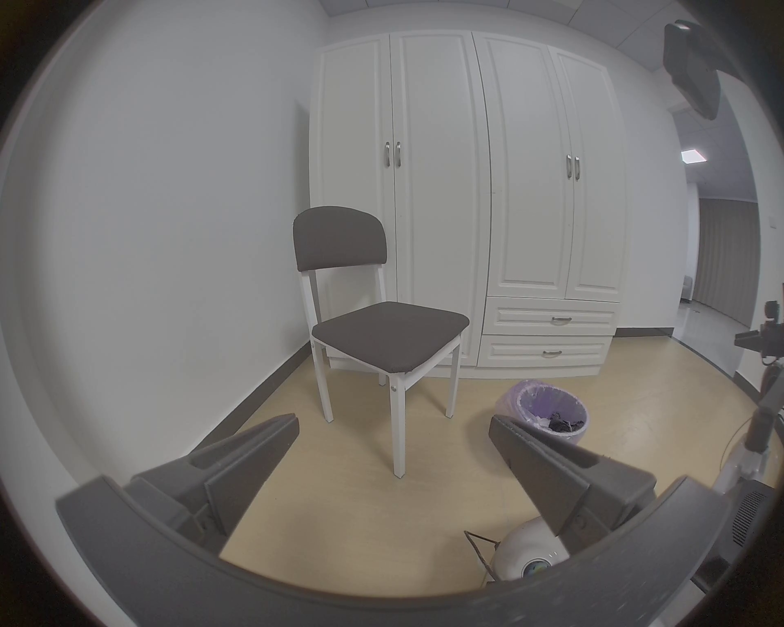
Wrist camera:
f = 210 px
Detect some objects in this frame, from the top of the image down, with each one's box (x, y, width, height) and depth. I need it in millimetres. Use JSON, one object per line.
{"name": "gray chair", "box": [293, 206, 177, 272], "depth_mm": 509}
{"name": "purple trash can", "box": [496, 380, 93, 64], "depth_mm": 585}

